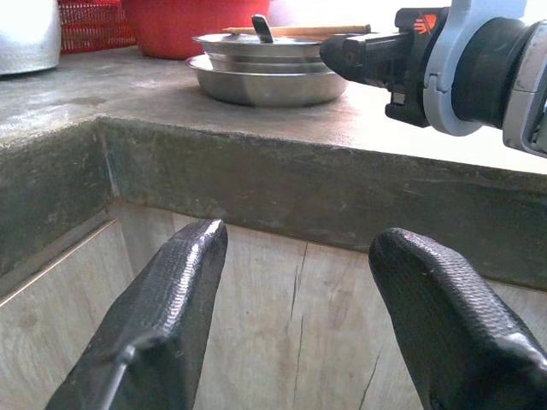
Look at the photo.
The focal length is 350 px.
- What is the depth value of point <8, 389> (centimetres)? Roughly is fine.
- 24 cm, roughly.
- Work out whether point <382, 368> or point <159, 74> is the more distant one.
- Point <159, 74> is further away.
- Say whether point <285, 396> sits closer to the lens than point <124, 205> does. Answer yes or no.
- No
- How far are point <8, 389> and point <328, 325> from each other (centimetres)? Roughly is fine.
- 25 cm
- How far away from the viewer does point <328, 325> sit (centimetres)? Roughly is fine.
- Around 34 cm.
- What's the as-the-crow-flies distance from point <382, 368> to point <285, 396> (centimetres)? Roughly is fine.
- 14 cm or so.
